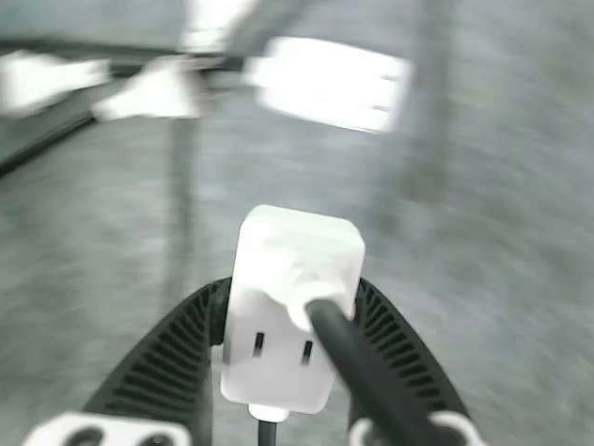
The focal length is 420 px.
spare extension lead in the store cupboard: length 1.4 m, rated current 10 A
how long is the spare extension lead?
1.4 m

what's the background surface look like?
It's a blurry, mottled grey-green surface.

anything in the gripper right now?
Yes, it's holding a white outlet block with a dark cable plugged into it.

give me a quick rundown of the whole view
Two dark ribbed gripper fingers at the bottom hold a white block with slots, with a dark cable plugged into its face. More white plugs or connectors and dark cables are blurred at the top left and top center. The background is a mottled grey-green surface.

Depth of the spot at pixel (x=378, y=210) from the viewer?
19.8 cm

